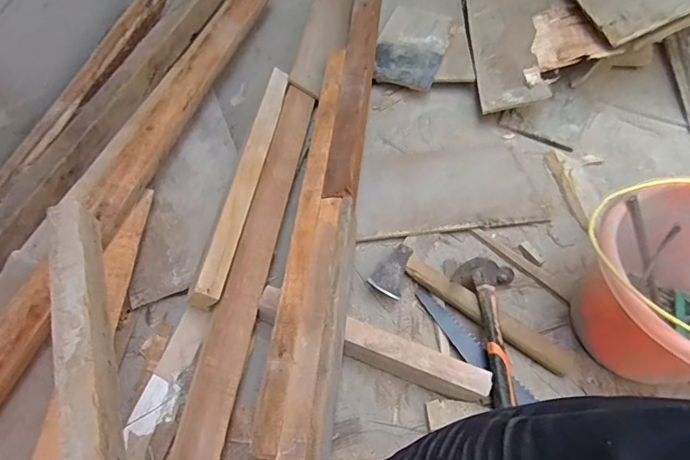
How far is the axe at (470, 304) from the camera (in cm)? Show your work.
Edge pixels: (403, 259), (572, 370)
Physical size: about 31.6 cm
Apparent size = sqrt((572 - 403)^2 + (370 - 259)^2) = 202 px
Focal length: about 470 px
Depth = focal length * physical size / apparent size = 470 * 31.6 / 202 = 73.5 cm
